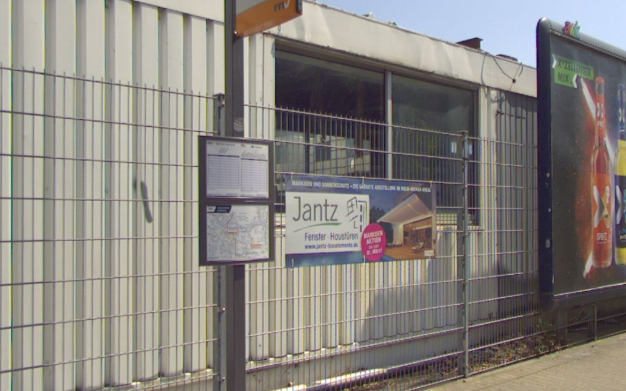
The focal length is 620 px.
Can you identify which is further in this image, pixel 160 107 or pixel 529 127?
pixel 529 127

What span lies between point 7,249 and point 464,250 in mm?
3614

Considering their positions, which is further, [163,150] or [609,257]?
[609,257]

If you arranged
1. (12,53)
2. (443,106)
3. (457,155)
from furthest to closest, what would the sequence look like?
1. (443,106)
2. (457,155)
3. (12,53)

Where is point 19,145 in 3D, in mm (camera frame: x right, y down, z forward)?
(-1657, -269, 3440)

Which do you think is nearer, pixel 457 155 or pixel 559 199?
pixel 457 155

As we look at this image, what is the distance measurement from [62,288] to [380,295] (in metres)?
2.77

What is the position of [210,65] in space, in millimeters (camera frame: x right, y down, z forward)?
(-641, -774, 3856)

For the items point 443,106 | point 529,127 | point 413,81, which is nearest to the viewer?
point 413,81

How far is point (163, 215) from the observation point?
3978 mm

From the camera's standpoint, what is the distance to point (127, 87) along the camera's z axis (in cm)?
391

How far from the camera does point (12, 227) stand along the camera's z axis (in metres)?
3.45

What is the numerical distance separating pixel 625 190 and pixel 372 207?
4.27m

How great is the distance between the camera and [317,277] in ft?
16.3

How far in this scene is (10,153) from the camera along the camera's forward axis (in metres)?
3.41

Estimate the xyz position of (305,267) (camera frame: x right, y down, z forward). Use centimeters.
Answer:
(-5, 49, 443)

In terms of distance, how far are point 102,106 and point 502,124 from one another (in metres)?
4.56

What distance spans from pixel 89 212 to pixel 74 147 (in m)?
0.39

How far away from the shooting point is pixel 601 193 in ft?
23.2

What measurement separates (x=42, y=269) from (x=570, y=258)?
17.0ft

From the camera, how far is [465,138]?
17.9 ft

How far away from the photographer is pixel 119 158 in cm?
384

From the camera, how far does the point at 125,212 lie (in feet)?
12.5
